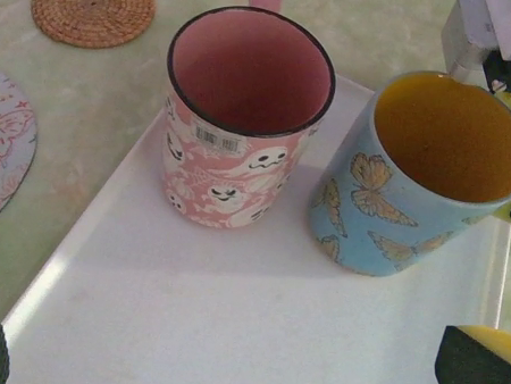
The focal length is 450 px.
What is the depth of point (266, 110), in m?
0.297
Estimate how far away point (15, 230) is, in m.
0.290
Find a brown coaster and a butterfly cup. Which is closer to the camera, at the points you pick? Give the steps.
Brown coaster: pixel (92, 6), depth ≈ 39.4 cm
Butterfly cup: pixel (433, 156), depth ≈ 26.0 cm
Comparison: 26.0 < 39.4
Closer: butterfly cup
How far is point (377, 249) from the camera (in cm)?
26.1
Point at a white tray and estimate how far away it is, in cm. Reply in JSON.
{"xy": [165, 333], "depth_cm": 26.9}
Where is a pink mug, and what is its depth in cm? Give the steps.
Location: (251, 76)
Edge pixels: (174, 206), (283, 16)
Size in the image = √((283 − 174)² + (206 − 16)²) = 219 px
Actual size ≈ 13.5 cm
Distance = focal length × actual size / size in the image = 450 × 13.5 / 219 = 27.7 cm
